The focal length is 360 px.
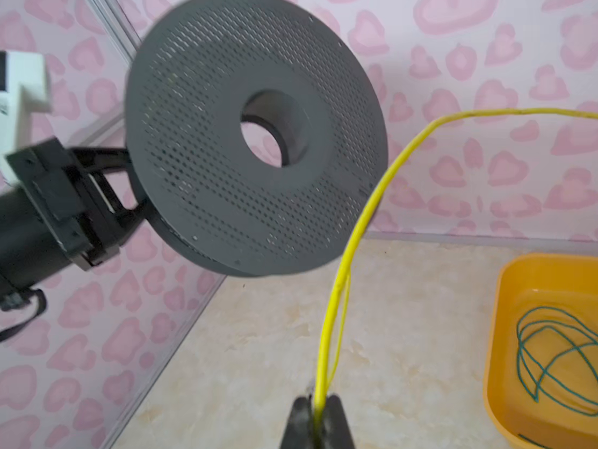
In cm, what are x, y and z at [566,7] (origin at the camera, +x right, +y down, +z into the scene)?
(30.6, -23.3, 39.1)

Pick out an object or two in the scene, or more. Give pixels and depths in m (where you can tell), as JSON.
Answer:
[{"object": "spool", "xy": [202, 155], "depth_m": 0.237}, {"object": "tub", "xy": [503, 412]}, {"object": "yellow cable", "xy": [361, 224]}, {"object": "green cable", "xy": [573, 351]}]

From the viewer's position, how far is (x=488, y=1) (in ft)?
1.39

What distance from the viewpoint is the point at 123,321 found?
76.5cm

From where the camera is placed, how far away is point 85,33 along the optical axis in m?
0.68

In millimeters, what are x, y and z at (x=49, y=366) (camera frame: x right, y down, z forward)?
(-440, 234, 666)

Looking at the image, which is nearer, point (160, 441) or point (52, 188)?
point (52, 188)

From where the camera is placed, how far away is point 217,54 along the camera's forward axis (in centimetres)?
24.9

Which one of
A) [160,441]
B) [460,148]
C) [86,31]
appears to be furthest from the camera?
[86,31]

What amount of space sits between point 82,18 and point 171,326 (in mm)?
614

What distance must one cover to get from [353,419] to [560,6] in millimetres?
554

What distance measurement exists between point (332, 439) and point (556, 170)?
1.927ft

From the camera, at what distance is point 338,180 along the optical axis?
0.28m

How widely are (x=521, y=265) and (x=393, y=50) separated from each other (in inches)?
13.55

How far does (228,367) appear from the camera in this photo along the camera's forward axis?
0.68 meters

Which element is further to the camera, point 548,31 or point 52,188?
point 548,31

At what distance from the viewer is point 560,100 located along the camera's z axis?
45.5cm

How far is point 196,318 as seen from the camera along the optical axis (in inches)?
32.92
